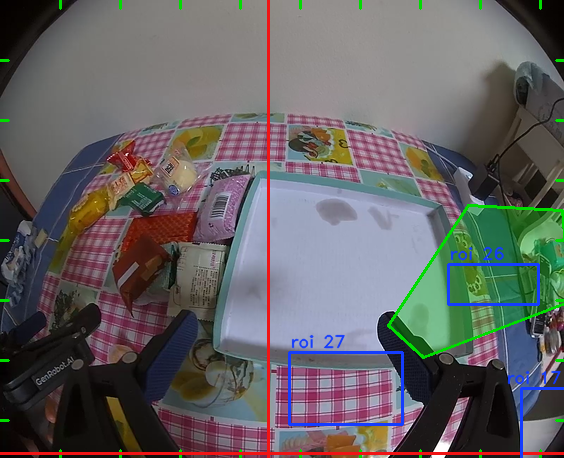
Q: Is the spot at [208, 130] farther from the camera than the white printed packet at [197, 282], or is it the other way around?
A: spot at [208, 130]
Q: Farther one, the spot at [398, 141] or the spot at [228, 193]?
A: spot at [398, 141]
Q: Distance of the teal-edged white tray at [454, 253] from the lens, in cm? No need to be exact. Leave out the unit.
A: 24
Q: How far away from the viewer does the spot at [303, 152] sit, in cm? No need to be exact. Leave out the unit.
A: 35
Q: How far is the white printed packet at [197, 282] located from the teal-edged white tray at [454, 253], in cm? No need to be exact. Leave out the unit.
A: 33
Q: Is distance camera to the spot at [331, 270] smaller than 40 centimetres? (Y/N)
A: Y.
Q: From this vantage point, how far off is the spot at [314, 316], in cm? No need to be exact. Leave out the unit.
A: 22
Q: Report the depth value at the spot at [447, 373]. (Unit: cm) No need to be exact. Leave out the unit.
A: 5
